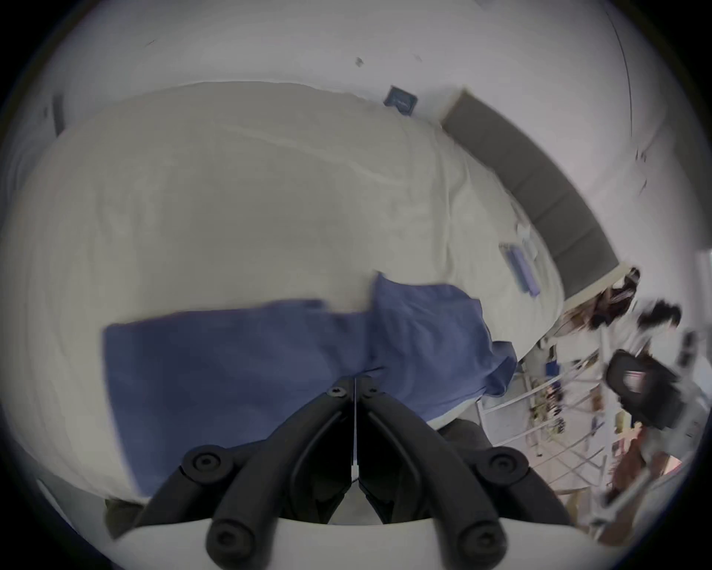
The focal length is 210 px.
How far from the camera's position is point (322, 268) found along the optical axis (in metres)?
0.232

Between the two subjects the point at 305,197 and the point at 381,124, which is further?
the point at 381,124

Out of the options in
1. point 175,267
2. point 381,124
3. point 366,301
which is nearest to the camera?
point 175,267

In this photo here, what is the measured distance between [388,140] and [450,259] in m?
0.418

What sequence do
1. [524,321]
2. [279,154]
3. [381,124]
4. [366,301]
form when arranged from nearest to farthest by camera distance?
[366,301] < [279,154] < [524,321] < [381,124]

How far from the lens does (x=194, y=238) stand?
0.574 ft

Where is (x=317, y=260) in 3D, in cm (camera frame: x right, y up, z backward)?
(-4.4, 2.8, -23.4)

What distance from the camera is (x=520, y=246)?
62.0cm

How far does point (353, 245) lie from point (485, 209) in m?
0.616

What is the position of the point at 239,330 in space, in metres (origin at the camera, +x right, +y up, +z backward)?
(-0.103, -0.039, -0.166)

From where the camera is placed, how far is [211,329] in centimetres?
15.5

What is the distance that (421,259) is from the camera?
32.3cm

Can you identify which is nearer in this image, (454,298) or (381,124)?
(454,298)

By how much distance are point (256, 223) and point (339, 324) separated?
0.482 ft

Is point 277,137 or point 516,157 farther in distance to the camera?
point 516,157

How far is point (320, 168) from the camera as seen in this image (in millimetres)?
310

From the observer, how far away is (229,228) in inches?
7.81

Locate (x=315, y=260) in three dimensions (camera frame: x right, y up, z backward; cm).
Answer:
(-4.6, 2.8, -23.2)

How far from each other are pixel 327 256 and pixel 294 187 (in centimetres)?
11.8

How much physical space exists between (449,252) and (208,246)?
38.4cm

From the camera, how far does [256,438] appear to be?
134 mm

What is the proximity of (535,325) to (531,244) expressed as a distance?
1.283 ft

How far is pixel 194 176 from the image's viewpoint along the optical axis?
19.9 centimetres
